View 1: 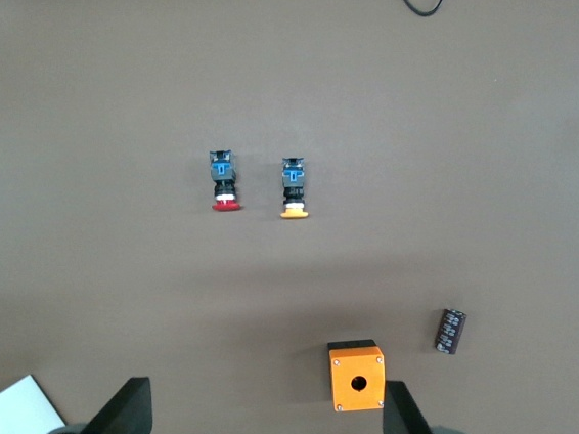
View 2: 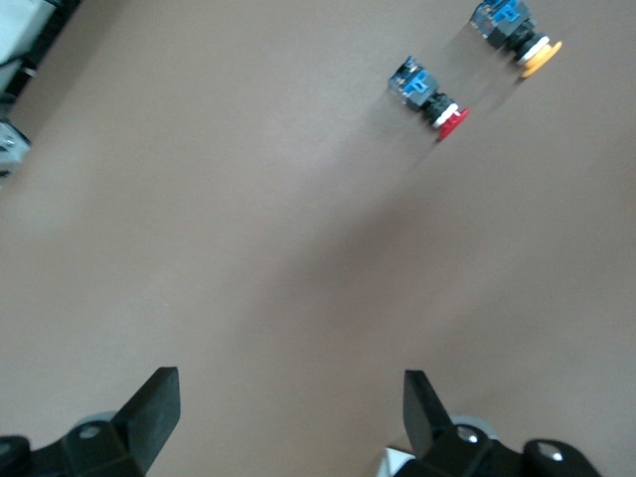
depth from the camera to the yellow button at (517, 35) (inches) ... 13.6
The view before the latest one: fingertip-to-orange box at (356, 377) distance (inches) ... 16.3
